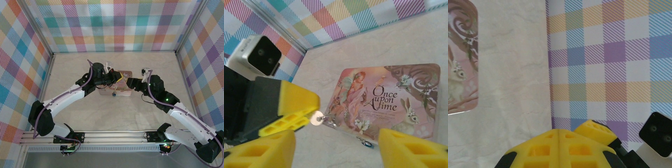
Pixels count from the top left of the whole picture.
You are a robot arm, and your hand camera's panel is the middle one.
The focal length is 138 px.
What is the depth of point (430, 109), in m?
0.233
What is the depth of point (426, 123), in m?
0.227
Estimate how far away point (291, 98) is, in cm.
12.5
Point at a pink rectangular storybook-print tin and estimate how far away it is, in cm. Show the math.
Location: (388, 101)
Edge pixels: (327, 107), (437, 101)
Span in pixels = sqrt((437 - 327)**2 + (107 - 101)**2) = 110 px
Physical span ~ 24.7 cm
Distance from the camera = focal length * physical span / span in pixels = 138 * 24.7 / 110 = 31.0 cm
